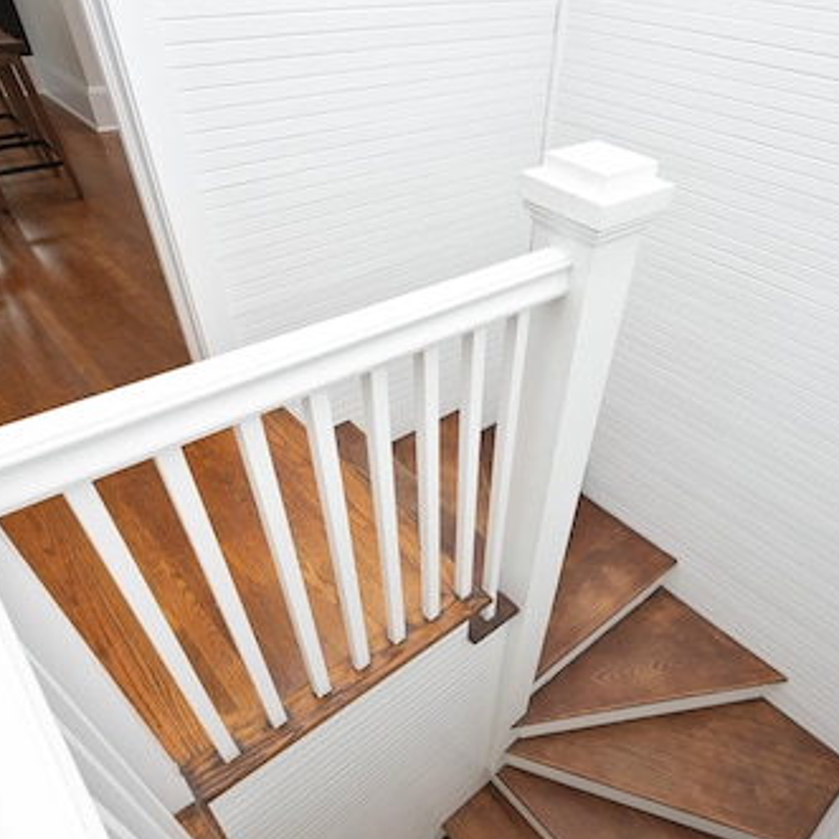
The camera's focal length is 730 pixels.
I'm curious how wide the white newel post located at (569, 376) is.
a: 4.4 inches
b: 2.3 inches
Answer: a
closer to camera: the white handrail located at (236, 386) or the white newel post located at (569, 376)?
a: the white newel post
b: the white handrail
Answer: b
